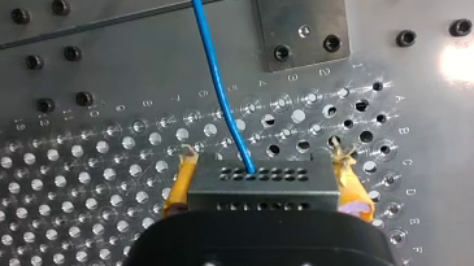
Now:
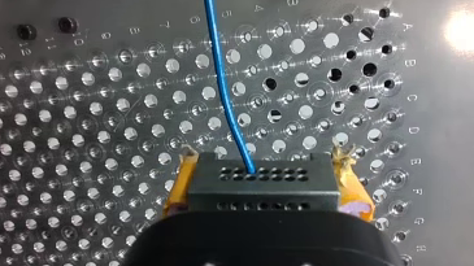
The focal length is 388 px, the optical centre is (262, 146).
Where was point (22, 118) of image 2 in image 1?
[39, 183]
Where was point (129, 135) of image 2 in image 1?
[140, 198]
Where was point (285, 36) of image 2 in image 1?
[286, 107]
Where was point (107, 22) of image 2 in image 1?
[121, 94]
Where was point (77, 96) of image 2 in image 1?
[91, 163]
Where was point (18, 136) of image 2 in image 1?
[34, 200]
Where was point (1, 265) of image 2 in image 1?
out of view
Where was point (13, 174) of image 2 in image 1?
[28, 236]
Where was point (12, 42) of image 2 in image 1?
[32, 114]
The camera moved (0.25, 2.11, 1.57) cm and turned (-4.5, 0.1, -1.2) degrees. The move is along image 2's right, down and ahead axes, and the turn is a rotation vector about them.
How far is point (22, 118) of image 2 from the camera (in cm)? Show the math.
In image 1: (39, 183)
Lens distortion: small
Without the rotation = (39, 183) rotated by (4.5, -0.1, 1.2) degrees = (39, 148)
Disparity in y = 148 - 118 = 30 px
Pixels from centre = 148 - 146 = 2 px
Depth = (focal length · move down - pixels from centre · move ahead) / disparity = (388 · 2.11 - 2 · 1.57) / 30 = (818.68 - 3.14) / 30 = 815.54 / 30 = 27.2 cm
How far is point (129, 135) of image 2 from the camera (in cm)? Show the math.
In image 1: (140, 198)
Lens distortion: small
Without the rotation = (140, 198) rotated by (4.5, -0.1, 1.2) degrees = (139, 165)
Disparity in y = 165 - 135 = 30 px
Pixels from centre = 165 - 146 = 19 px
Depth = (focal length · move down - pixels from centre · move ahead) / disparity = (388 · 2.11 - 19 · 1.57) / 30 = (818.68 - 29.83) / 30 = 788.85 / 30 = 26.3 cm
